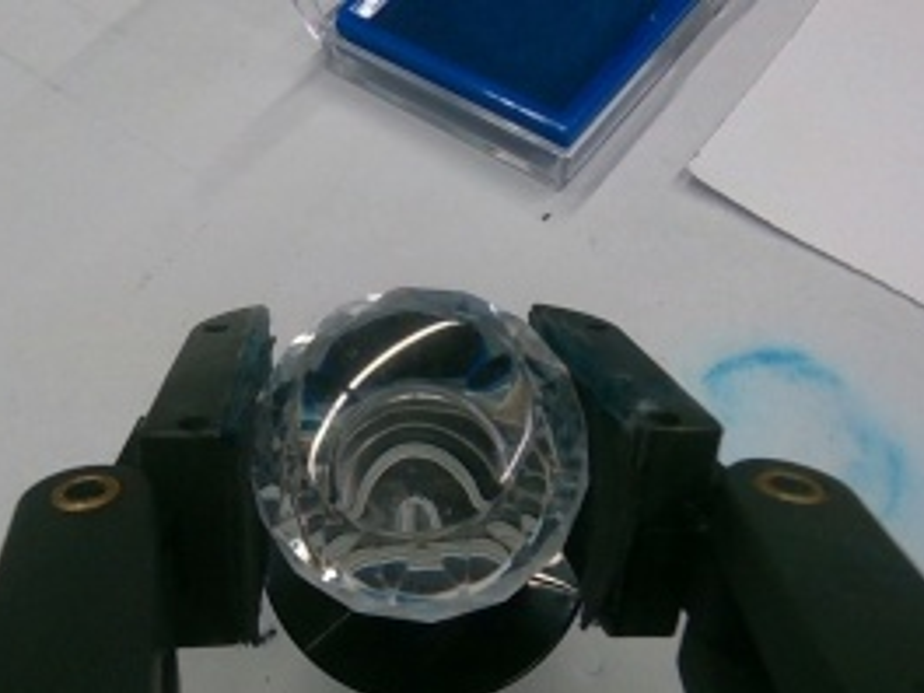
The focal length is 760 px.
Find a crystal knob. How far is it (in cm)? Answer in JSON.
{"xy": [418, 442], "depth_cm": 9.2}
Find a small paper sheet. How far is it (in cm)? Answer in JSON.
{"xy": [908, 145], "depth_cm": 19.8}
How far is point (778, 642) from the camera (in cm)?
6.3
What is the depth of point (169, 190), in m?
0.221
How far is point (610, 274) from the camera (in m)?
0.193
